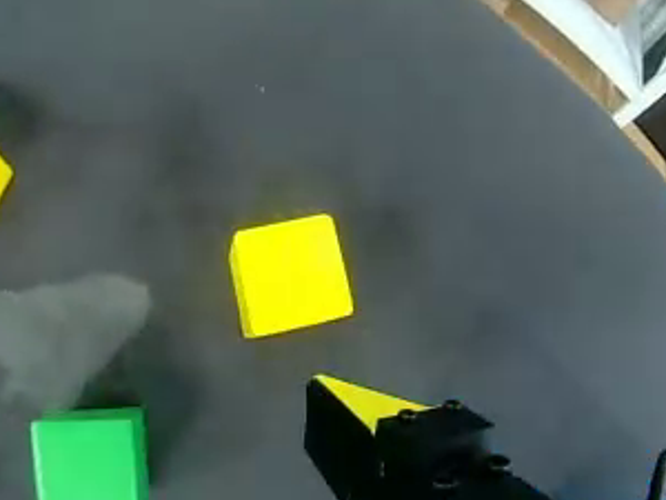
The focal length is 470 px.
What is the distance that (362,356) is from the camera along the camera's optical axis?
0.159 meters

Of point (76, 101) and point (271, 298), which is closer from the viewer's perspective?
point (271, 298)

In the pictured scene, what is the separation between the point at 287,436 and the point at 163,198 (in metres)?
0.092

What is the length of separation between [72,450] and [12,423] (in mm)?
44

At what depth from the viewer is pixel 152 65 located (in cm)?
16.6

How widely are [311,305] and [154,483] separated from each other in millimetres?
78

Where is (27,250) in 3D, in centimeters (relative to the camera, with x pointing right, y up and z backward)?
(-10.5, -0.1, -13.8)

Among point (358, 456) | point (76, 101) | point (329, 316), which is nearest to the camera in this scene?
point (358, 456)

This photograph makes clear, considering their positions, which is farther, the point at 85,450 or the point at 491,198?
the point at 491,198

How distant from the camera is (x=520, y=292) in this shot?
0.591 feet

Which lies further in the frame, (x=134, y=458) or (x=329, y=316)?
(x=329, y=316)

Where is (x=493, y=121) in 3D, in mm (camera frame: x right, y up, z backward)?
(75, 53, -197)

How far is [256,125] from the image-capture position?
0.170 meters

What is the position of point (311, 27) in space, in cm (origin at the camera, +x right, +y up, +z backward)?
(-0.4, 9.4, -18.7)

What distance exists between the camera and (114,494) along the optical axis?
10.3 centimetres

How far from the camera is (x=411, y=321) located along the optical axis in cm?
16.6

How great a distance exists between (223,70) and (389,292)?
0.345 ft

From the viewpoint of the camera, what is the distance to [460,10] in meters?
0.211

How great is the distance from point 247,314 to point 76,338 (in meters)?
0.061

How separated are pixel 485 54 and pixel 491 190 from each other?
70 millimetres

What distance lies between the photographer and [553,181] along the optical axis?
198mm

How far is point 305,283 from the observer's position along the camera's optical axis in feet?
0.426

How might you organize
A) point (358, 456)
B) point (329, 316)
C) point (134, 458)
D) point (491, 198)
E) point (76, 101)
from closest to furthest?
point (358, 456) → point (134, 458) → point (329, 316) → point (76, 101) → point (491, 198)
